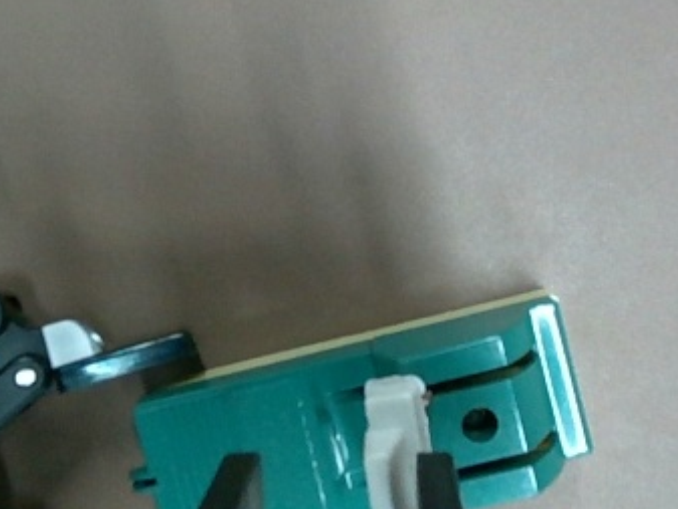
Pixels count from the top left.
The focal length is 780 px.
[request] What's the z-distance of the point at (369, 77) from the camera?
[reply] ~23.3cm
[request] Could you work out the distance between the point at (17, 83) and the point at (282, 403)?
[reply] ~12.9cm
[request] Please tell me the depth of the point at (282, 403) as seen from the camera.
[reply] ~20.9cm
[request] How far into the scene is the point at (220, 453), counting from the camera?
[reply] ~21.2cm
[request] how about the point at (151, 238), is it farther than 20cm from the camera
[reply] yes
